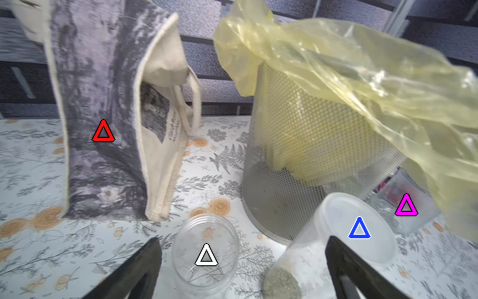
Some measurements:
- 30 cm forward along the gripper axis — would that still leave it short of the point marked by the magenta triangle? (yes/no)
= no
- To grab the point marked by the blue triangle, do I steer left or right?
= right
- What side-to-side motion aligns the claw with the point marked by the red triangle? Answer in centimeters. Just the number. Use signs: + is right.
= -19.3
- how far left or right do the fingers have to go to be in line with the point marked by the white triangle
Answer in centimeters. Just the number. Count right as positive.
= -5.4
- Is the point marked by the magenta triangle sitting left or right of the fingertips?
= right
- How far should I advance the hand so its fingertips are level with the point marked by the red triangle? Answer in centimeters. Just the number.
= 15.9
